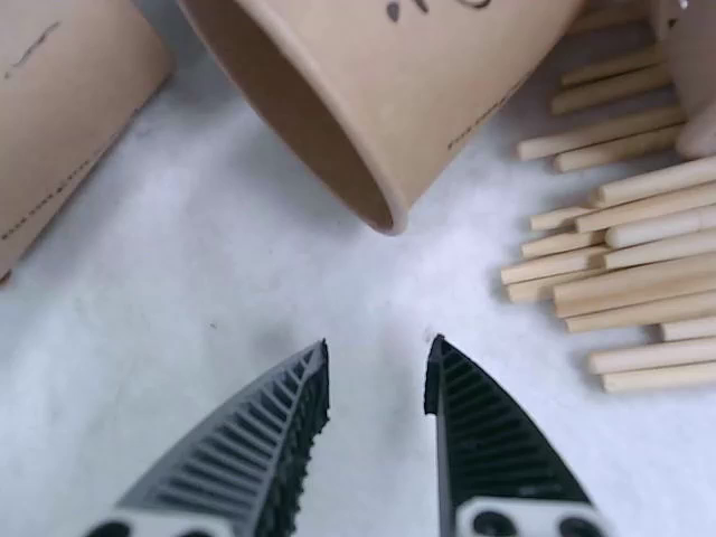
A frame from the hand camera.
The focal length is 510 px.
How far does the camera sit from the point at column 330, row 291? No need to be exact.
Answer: 14 centimetres
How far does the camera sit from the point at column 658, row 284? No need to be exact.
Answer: 11 centimetres
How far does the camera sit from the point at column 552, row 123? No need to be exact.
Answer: 13 centimetres
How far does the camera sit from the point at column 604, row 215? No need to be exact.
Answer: 11 centimetres
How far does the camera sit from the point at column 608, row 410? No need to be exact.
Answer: 12 centimetres
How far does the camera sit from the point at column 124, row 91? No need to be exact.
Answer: 13 centimetres
